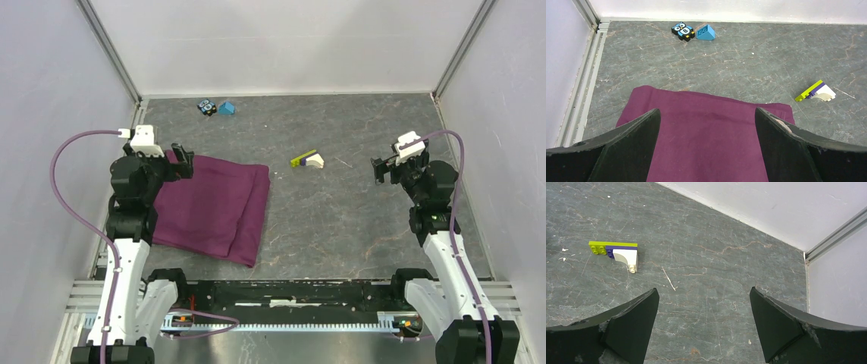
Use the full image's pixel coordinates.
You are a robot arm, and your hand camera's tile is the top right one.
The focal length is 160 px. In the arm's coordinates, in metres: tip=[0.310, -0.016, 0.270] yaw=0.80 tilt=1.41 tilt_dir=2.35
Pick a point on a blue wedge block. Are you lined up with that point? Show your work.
Blue wedge block: pixel (705, 33)
Going straight down, the gripper lands at: (698, 152)
Error right in the picture: about 0.015 m
Error up in the picture: about 0.364 m
Picture right, in the arm's axes = (cos(yaw), sin(yaw)) = (cos(0.80), sin(0.80)) = (0.697, 0.717)
Picture up, in the arm's axes = (-sin(yaw), cos(yaw)) = (-0.717, 0.697)
Move = error right * picture right + error up * picture up = 0.015 * (0.697, 0.717) + 0.364 * (-0.717, 0.697) = (-0.251, 0.264) m
Target = tip + move = (0.310, -0.016) + (-0.251, 0.264) = (0.059, 0.248) m
Length of the move = sqrt((-0.251)^2 + 0.264^2) = 0.364 m
Lined up (within 0.02 m)? 0.364 >= 0.02, so no
